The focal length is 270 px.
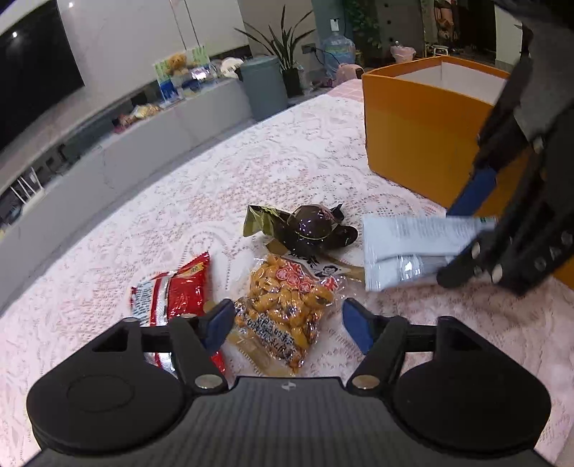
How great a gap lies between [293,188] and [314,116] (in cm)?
22.0

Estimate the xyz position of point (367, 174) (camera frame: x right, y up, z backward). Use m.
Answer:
(0.091, 0.076, -0.294)

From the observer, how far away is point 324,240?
0.213 m

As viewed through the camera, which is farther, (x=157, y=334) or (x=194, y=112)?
(x=194, y=112)

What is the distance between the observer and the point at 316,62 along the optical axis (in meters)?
2.034

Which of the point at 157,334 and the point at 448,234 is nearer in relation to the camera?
the point at 157,334

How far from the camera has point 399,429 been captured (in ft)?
0.144

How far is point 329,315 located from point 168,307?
4.78 inches

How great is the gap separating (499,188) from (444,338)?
0.580ft

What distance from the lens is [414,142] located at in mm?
221

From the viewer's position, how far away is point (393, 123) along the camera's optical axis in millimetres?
228

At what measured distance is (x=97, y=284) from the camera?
25.9cm

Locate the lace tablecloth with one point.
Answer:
(287, 151)

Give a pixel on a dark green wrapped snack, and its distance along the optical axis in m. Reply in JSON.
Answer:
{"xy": [308, 226], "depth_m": 0.215}

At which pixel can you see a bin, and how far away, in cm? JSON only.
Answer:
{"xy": [261, 83], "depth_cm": 138.3}

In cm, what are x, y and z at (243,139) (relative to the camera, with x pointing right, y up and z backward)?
(-7.8, 17.0, -42.9)

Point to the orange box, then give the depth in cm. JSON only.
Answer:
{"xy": [423, 132], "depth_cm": 20.7}

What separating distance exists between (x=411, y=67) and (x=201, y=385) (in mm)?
361

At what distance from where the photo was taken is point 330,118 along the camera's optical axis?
428 mm

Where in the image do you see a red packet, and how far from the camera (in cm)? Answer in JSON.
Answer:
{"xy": [172, 294], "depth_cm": 19.6}

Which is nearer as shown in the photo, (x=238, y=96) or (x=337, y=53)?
(x=238, y=96)

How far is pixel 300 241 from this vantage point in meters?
0.207
